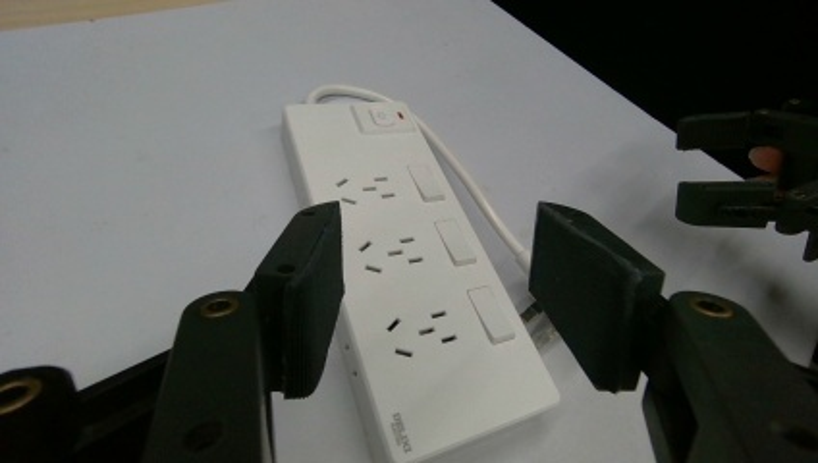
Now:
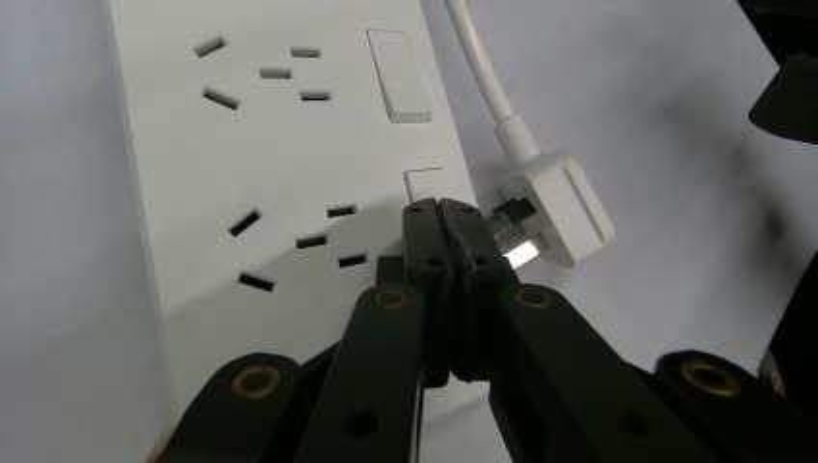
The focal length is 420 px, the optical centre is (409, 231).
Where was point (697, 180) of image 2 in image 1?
[687, 269]
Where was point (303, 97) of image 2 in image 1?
[410, 261]
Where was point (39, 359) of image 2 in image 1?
[300, 410]
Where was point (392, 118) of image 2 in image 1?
[455, 264]
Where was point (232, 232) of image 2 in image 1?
[388, 330]
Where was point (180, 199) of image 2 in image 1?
[364, 317]
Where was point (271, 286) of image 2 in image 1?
[410, 355]
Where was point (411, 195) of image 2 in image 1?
[473, 303]
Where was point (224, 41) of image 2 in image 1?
[370, 242]
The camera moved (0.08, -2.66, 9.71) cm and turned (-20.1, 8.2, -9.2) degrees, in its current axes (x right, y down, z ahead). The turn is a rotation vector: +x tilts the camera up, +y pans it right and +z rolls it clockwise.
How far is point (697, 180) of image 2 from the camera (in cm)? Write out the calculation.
Match in image 1: (687, 269)
Lens distortion: small
With the camera's turn undone = (687, 269) rotated by (20.1, -8.2, 9.2) degrees = (613, 160)
Parallax in x = 613 - 697 = -84 px
Pixels from centre = 613 - 409 = 204 px
Depth = (focal length * move right - pixels from centre * move ahead) / parallax = (420 * 0.08 - 204 * 9.71) / (-84) = (33.6 - 1980.84) / (-84) = -1947.24 / (-84) = 23.2 cm
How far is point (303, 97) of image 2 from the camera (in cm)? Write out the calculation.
Match in image 1: (410, 261)
Lens distortion: small
With the camera's turn undone = (410, 261) rotated by (20.1, -8.2, 9.2) degrees = (355, 105)
Parallax in x = 355 - 303 = 52 px
Pixels from centre = 355 - 409 = -54 px
Depth = (focal length * move right - pixels from centre * move ahead) / parallax = (420 * 0.08 - (-54) * 9.71) / 52 = (33.6 - (-524.34)) / 52 = 557.94 / 52 = 10.7 cm
